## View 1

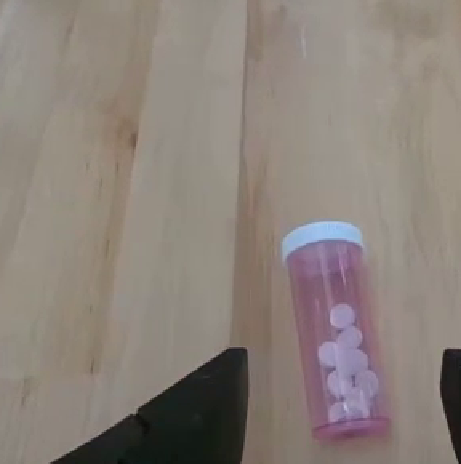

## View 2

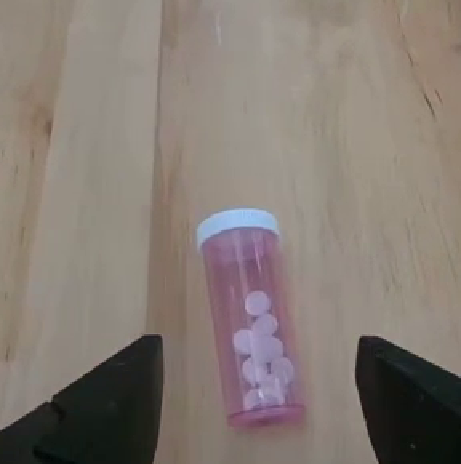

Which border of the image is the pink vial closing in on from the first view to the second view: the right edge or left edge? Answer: Left edge.
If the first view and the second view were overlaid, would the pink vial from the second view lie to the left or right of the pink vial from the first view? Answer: Left.
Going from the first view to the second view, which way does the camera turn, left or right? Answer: Right.
